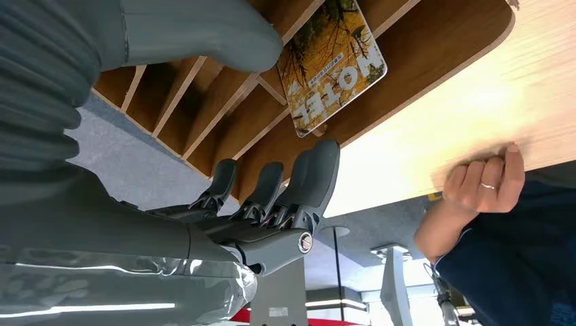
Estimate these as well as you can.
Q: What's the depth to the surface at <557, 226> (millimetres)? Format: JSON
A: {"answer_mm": 497}
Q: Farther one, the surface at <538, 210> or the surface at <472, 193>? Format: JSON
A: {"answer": "surface at <538, 210>"}
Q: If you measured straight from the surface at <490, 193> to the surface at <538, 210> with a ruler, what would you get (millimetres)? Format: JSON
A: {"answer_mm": 275}
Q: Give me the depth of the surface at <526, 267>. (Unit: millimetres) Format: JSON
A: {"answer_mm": 509}
